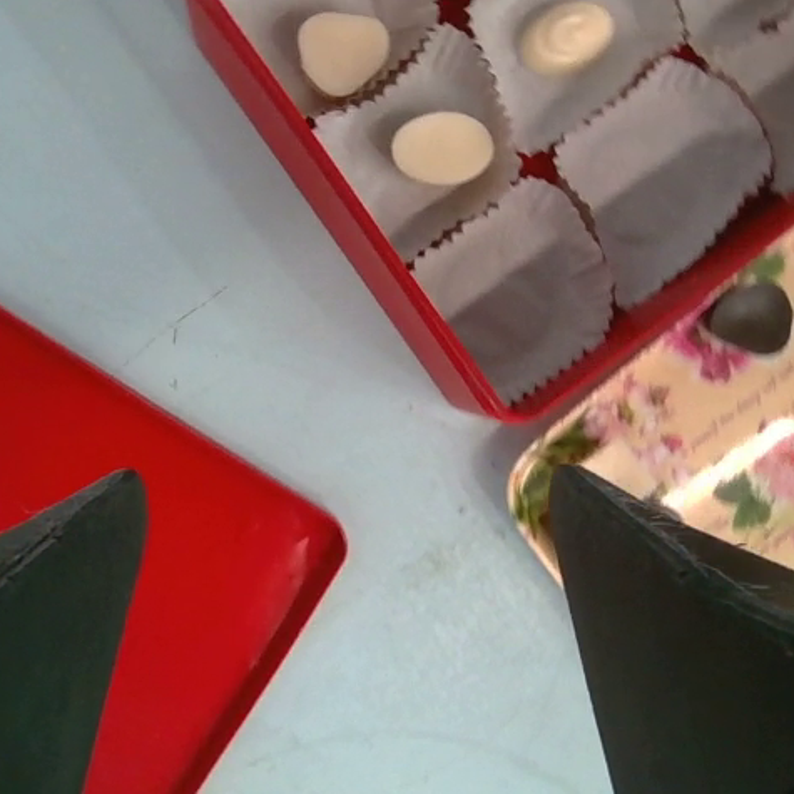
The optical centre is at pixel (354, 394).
**Give the coordinates of the paper cup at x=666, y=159 relative to where the fingertips meet when the gripper is closed, in cm, camera axes x right, y down, z forward.**
(13.4, -11.7, 15.3)

